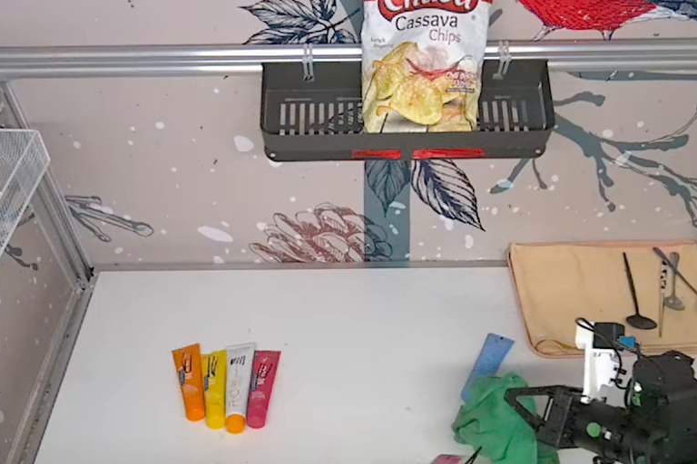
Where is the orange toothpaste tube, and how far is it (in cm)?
(189, 361), 108.7 cm
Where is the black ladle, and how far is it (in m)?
(639, 321), 1.142 m
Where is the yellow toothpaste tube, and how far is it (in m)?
(214, 364), 1.082 m
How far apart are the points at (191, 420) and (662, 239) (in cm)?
90.4
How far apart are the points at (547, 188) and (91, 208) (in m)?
0.82
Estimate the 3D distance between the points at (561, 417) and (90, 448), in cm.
70.2
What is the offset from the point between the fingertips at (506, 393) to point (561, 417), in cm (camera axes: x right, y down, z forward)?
3.7, 1.5, -10.1
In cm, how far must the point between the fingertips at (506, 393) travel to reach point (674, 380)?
21.8
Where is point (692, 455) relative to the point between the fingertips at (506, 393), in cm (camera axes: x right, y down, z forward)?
14.9, 4.4, -16.2
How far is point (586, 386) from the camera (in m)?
0.73
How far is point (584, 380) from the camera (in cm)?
73.9
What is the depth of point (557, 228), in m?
1.24
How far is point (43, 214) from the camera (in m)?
1.16
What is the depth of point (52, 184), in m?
1.12
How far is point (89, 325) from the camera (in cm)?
116.0
